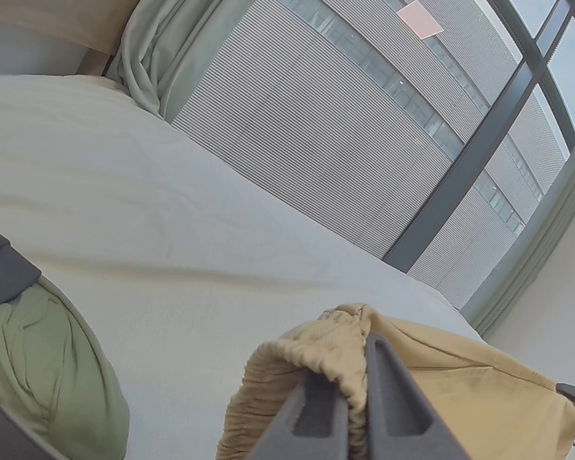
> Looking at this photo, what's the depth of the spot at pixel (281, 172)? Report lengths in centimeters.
112.7
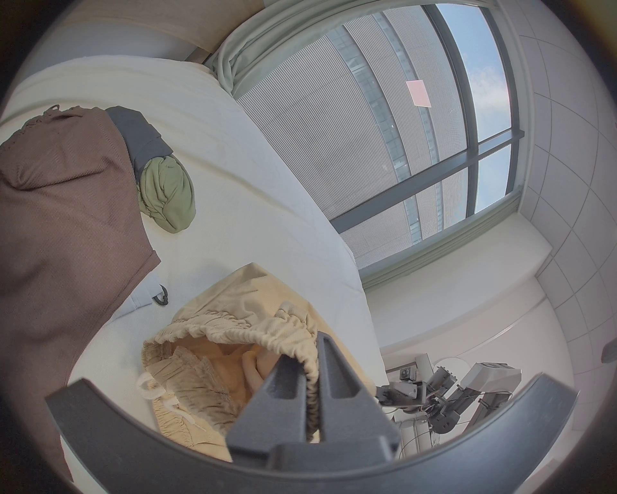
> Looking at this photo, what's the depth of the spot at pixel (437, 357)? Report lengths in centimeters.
162.9
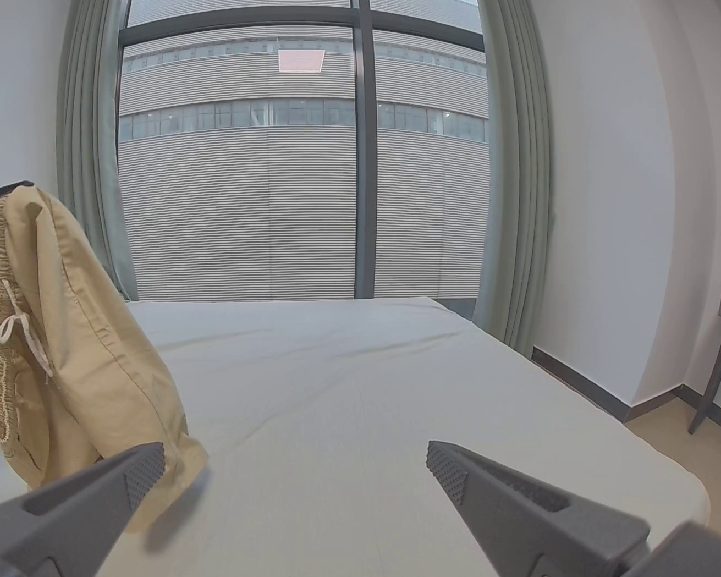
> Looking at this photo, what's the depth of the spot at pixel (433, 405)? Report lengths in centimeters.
62.6
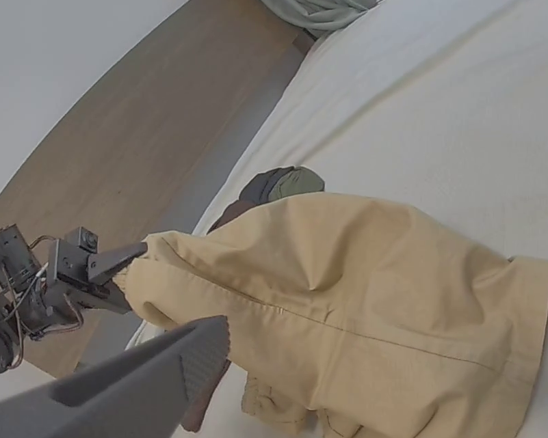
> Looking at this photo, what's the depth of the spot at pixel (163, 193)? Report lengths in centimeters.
108.4
